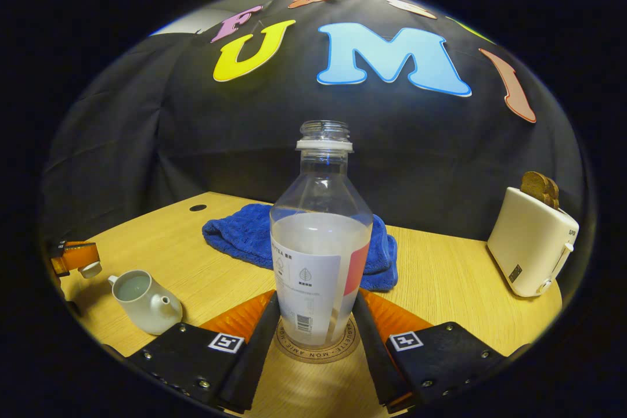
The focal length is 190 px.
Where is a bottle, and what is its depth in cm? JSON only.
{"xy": [320, 212], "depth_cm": 8.6}
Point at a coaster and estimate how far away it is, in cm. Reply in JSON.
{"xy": [286, 346], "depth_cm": 13.1}
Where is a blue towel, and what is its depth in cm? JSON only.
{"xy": [237, 234], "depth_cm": 31.8}
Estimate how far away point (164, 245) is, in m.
0.308
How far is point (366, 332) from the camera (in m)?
0.088
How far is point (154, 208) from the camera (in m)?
0.678
